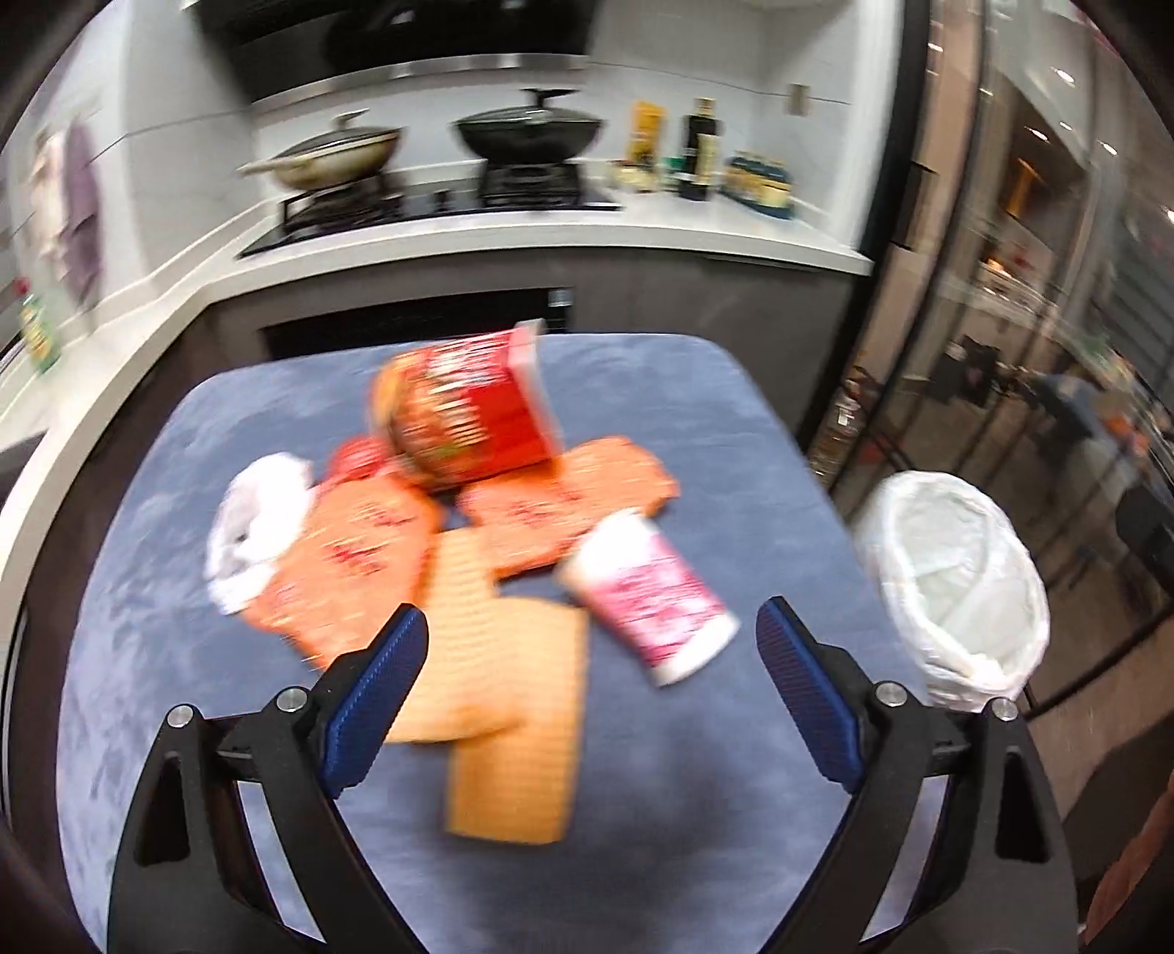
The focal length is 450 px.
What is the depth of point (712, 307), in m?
0.810
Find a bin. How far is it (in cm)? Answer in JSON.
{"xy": [954, 587], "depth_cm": 40.7}
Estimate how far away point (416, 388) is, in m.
0.239
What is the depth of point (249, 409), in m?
0.376
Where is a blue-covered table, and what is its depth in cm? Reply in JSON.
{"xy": [682, 382], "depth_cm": 44.7}
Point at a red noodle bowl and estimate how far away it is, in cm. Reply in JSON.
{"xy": [469, 410], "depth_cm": 23.7}
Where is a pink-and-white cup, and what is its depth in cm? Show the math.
Pixel: (652, 595)
Opposite edges: (612, 629), (686, 562)
Size in the image = sqrt((686 - 612)**2 + (629 - 562)**2) = 100 px
True size ~ 5.0 cm
Distance = focal length * true size / size in the image = 450 * 5.0 / 100 = 22.5 cm
